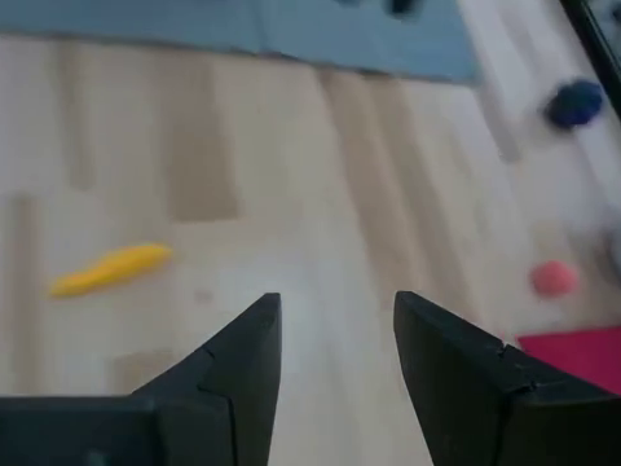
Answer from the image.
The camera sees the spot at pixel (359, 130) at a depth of 345 mm.
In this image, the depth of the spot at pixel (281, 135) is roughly 313 mm.
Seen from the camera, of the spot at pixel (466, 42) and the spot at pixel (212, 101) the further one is the spot at pixel (466, 42).
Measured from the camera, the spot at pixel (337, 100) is 346 mm away.
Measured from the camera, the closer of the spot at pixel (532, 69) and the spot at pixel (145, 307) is the spot at pixel (145, 307).
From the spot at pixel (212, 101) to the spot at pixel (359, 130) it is 119 mm.
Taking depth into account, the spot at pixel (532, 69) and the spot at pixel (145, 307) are 480 mm apart.
